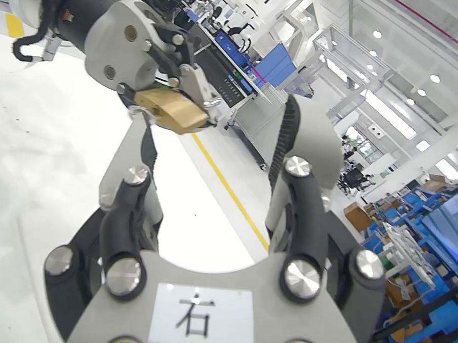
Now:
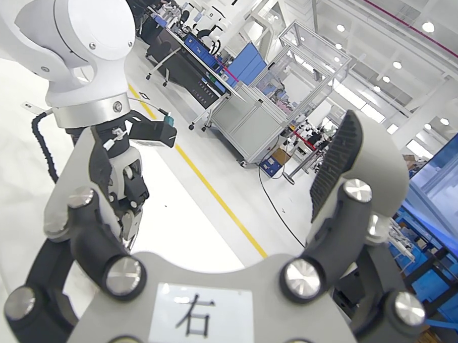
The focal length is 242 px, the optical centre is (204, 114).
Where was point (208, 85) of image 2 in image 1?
[234, 84]
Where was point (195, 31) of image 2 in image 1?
[227, 28]
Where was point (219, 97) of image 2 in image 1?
[245, 97]
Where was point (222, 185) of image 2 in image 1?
[240, 187]
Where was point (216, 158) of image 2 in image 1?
[236, 159]
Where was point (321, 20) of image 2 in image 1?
[357, 25]
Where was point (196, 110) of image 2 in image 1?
[219, 108]
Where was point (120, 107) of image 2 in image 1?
moved
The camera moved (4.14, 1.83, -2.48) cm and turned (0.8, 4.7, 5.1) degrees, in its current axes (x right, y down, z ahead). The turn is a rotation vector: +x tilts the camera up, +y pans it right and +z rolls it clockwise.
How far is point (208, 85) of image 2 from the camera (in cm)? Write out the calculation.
Match in image 1: (234, 84)
Lens distortion: small
With the camera's turn undone = (234, 84) rotated by (-0.8, -4.7, -5.1) degrees = (211, 86)
Disparity in x = 211 - 208 = 3 px, too small to triangulate
Depth ~ 337.9 cm
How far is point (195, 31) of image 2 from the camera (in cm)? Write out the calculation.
Match in image 1: (227, 28)
Lens distortion: small
With the camera's turn undone = (227, 28) rotated by (-0.8, -4.7, -5.1) degrees = (200, 31)
Disparity in x = 200 - 195 = 5 px, too small to triangulate
Depth ~ 429.5 cm
